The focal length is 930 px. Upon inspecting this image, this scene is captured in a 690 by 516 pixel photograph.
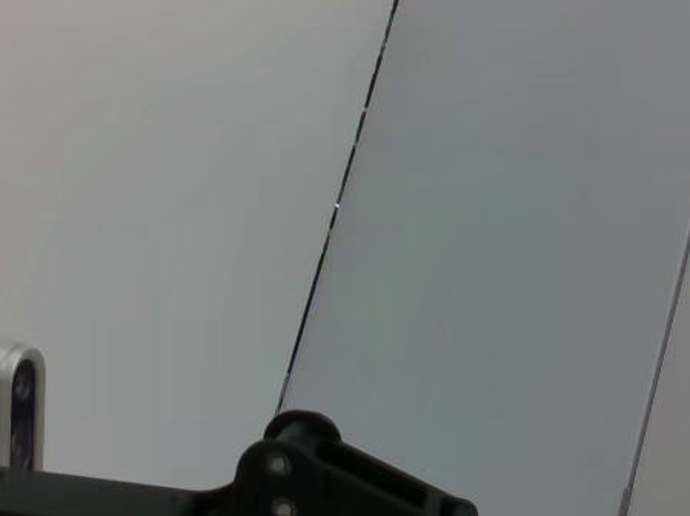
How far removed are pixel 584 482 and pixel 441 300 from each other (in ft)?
0.704

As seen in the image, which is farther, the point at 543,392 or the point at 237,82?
the point at 237,82

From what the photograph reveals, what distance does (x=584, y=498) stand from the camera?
0.589 m

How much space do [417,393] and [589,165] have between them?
0.225 meters

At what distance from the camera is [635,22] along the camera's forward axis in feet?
2.264

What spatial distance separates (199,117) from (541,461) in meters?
0.424

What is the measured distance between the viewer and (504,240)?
725 millimetres

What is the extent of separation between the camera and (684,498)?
536 millimetres

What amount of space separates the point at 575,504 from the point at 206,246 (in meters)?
0.404

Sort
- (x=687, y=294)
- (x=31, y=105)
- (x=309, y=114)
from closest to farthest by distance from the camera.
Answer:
(x=687, y=294)
(x=31, y=105)
(x=309, y=114)

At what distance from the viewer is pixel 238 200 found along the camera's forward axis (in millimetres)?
855

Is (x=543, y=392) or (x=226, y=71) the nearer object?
(x=543, y=392)

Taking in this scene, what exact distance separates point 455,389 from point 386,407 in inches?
3.23

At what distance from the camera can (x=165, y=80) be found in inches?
31.96

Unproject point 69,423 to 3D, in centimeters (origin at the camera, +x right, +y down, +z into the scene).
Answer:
(-22.8, 13.7, 77.6)

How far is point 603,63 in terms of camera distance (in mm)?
703

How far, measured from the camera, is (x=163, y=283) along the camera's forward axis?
817 millimetres

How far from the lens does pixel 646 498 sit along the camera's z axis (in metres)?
0.555

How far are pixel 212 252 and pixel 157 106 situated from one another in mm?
135

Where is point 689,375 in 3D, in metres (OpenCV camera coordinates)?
(0.208, 0.071, 0.559)

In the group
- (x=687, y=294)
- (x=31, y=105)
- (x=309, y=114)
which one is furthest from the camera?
(x=309, y=114)

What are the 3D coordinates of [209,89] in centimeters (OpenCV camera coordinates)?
(-11.9, -14.9, 83.6)
